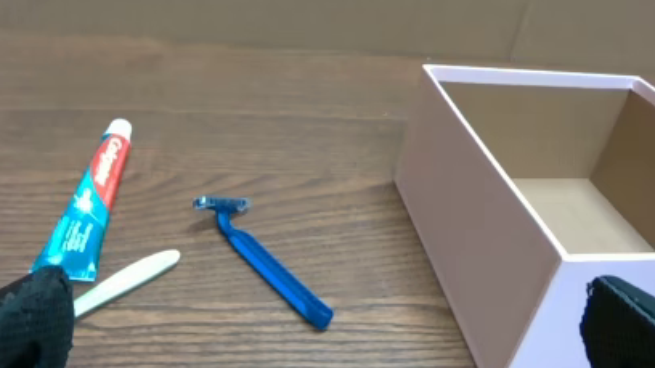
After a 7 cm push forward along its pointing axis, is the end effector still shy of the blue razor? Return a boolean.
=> true
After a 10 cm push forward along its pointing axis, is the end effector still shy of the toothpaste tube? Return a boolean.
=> true
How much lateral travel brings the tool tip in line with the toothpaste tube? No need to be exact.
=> 15 cm to the left
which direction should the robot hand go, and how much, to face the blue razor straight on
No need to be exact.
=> 1 cm to the left / 16 cm down
